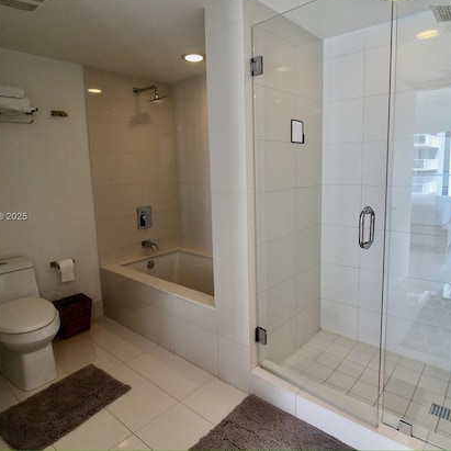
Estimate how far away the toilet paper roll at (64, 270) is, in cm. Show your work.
Endpoints: (65, 258), (69, 281)
Actual size ≈ 19.3 cm
Size in pixels = √((69 - 65)² + (281 - 258)²) = 23 px
Focal length ≈ 330 px
Depth = focal length × actual size / size in pixels = 330 × 19.3 / 23 = 276.9 cm
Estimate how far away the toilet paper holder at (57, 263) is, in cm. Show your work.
Endpoints: (49, 265), (75, 261)
Actual size ≈ 21.9 cm
Size in pixels = √((75 - 49)² + (265 - 261)²) = 26 px
Depth = focal length × actual size / size in pixels = 330 × 21.9 / 26 = 278.0 cm
